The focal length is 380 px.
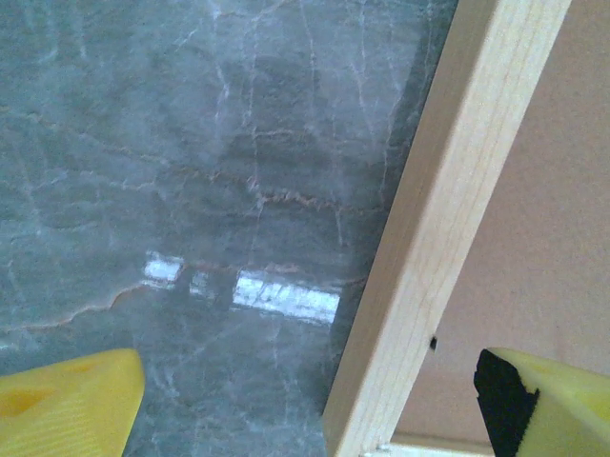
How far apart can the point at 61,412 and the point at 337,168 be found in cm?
9.8

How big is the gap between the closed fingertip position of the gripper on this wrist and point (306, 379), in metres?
0.07

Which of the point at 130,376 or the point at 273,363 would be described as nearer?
the point at 130,376

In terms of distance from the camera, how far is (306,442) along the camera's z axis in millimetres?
168

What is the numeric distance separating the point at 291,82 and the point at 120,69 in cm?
5.1

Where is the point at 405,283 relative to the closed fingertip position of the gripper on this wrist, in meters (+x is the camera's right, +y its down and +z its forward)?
(0.032, -0.018, 0.025)

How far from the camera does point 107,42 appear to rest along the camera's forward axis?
0.11 meters

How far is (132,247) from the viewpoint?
131 millimetres

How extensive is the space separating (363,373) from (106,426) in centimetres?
8.1

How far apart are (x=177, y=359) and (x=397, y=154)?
0.11 metres

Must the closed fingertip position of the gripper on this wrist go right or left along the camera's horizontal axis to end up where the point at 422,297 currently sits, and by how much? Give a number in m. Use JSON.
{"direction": "right", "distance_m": 0.038}

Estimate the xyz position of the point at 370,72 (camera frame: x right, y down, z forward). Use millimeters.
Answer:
(22, -49, 117)

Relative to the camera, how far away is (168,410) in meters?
0.16

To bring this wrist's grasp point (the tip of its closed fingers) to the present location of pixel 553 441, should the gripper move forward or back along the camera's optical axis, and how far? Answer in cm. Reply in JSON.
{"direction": "back", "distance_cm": 2.8}

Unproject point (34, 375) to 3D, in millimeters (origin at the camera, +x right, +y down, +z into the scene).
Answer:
(-55, 30, 77)

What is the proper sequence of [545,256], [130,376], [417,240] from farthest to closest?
[545,256]
[417,240]
[130,376]

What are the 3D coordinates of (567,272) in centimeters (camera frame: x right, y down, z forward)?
(10.6, 1.7, 14.7)

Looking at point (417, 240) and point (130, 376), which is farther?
point (417, 240)

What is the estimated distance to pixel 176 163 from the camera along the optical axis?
0.401 ft

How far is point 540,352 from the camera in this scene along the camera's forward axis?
0.16 metres

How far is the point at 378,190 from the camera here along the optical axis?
130mm

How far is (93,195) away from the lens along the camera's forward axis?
124 millimetres

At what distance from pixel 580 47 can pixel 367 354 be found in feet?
0.40

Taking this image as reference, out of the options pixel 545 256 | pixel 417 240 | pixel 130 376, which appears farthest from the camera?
pixel 545 256

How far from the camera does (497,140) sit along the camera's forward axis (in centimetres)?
10.6

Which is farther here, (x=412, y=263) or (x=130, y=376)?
(x=412, y=263)

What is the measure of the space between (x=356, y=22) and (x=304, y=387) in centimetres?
13.7
